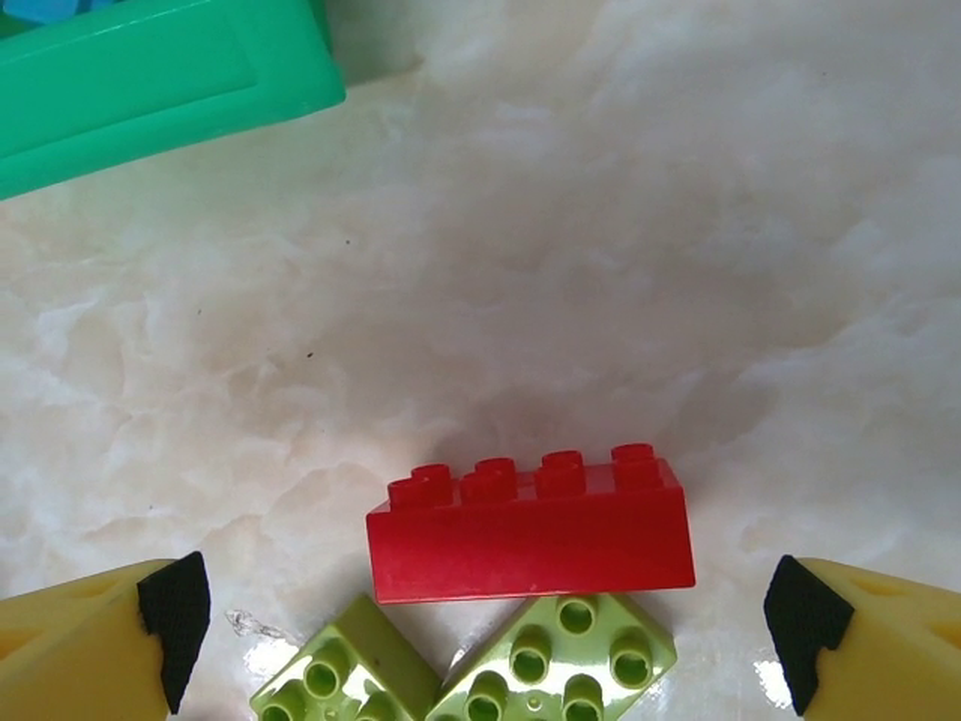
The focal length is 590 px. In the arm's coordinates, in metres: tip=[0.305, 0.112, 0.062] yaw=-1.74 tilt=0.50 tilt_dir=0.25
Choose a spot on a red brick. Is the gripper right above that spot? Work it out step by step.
Red brick: pixel (533, 527)
Spot straight below the gripper: (510, 546)
Error right in the picture ≈ 0.004 m
Error up in the picture ≈ 0.004 m
Picture right, in the arm's axes = (cos(yaw), sin(yaw)) = (cos(-1.74), sin(-1.74)) = (-0.168, -0.986)
Picture up, in the arm's axes = (-sin(yaw), cos(yaw)) = (0.986, -0.168)
Move = error right × picture right + error up × picture up = 0.004 × (-0.168, -0.986) + 0.004 × (0.986, -0.168) = (0.003, -0.005) m
New position = tip + move = (0.305, 0.112) + (0.003, -0.005) = (0.308, 0.107) m
Distance to move = √(0.003² + (-0.005)²) = 0.006 m
Lined up (within 0.02 m)? 0.006 < 0.02, so yes
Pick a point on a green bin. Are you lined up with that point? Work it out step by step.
Green bin: pixel (150, 74)
Spot straight below the gripper: (510, 546)
Error right in the picture ≈ -0.073 m
Error up in the picture ≈ 0.097 m
Picture right, in the arm's axes = (cos(yaw), sin(yaw)) = (cos(-1.74), sin(-1.74)) = (-0.168, -0.986)
Picture up, in the arm's axes = (-sin(yaw), cos(yaw)) = (0.986, -0.168)
Move = error right × picture right + error up × picture up = -0.073 × (-0.168, -0.986) + 0.097 × (0.986, -0.168) = (0.108, 0.056) m
New position = tip + move = (0.305, 0.112) + (0.108, 0.056) = (0.413, 0.168) m
Distance to move = √(0.108² + 0.056²) = 0.122 m
Lined up (within 0.02 m)? 0.122 ≥ 0.02, so no
